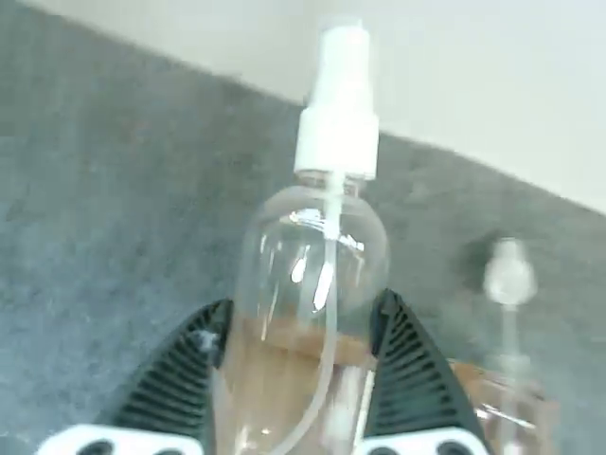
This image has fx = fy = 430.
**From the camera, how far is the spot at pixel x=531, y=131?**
about 26.5 centimeters

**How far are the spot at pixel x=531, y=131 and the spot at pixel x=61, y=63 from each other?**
about 34.2 centimeters

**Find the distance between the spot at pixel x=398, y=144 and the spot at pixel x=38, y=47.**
about 29.1 centimeters

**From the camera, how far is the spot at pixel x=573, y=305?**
about 25.8 centimeters

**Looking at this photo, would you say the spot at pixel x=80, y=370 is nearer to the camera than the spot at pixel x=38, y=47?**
yes

